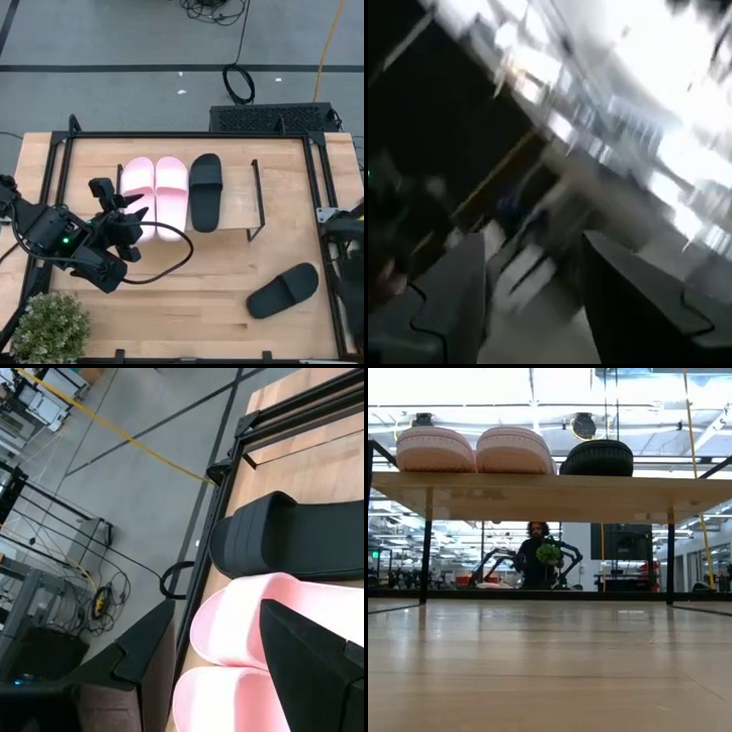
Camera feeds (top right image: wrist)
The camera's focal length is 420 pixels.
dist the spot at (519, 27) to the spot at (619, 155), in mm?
1320 millimetres.
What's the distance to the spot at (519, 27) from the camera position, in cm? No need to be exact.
309 centimetres.
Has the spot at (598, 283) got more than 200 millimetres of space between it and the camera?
No.
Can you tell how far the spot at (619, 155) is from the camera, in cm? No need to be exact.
354 centimetres.
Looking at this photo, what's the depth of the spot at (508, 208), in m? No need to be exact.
3.23 metres.
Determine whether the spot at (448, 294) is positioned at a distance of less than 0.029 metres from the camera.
No.
